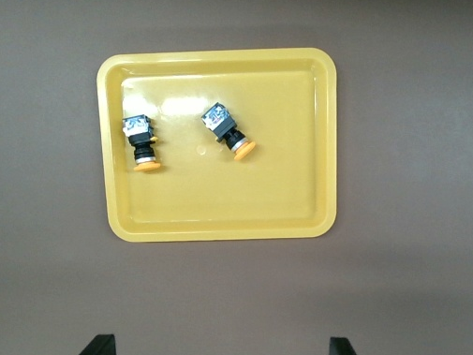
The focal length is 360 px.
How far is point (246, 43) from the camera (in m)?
0.521
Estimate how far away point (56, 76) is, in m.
0.530
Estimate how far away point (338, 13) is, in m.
0.513
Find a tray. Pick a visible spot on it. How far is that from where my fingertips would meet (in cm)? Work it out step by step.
Where the fingertips would meet: at (225, 345), depth ≈ 16.4 cm
Tray: at (277, 193), depth ≈ 55.1 cm
Forward = object depth - fingertip depth = 55.1 - 16.4 = 38.7 cm
Right of the fingertips ≈ 5.3 cm
Down from the fingertips ≈ -9.0 cm
Total distance = sqrt(forward^2 + right^2 + down^2) = sqrt(38.7^2 + 5.3^2 + (-9.0)^2) = 40.1 cm
